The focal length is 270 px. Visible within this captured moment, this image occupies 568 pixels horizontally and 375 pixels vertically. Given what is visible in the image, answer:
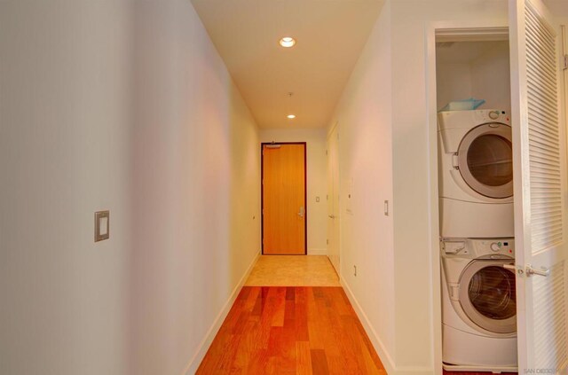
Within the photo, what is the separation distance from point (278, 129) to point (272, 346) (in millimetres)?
4104

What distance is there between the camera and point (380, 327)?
2031mm

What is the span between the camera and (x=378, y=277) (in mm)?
2078

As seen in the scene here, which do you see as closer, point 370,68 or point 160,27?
point 160,27

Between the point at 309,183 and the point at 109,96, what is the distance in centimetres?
460

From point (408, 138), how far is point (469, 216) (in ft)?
2.21

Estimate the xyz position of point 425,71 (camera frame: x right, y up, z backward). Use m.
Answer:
(0.91, 0.75, -1.76)

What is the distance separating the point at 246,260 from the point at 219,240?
4.64 feet

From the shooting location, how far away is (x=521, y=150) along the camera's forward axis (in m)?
1.22

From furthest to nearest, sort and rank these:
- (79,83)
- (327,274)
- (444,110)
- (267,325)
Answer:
(327,274) → (267,325) → (444,110) → (79,83)

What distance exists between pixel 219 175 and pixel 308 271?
7.84 feet

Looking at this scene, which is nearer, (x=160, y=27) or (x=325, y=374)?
(x=160, y=27)

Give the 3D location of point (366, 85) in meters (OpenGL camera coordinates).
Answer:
(0.72, 0.90, -2.39)

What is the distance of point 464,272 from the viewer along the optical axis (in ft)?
6.04

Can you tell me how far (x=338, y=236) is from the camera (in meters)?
4.02

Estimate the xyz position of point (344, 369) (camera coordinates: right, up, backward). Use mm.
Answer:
(414, -1239, -1859)

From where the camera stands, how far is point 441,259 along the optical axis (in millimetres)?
1872

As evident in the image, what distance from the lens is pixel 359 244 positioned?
2.66 m

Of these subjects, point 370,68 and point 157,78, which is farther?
point 370,68

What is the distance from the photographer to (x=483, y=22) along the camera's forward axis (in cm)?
175

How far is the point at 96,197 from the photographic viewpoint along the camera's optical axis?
0.97 meters

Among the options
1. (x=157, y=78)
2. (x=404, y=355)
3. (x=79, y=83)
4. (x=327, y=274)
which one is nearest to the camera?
(x=79, y=83)

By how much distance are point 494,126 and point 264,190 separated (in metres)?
4.14
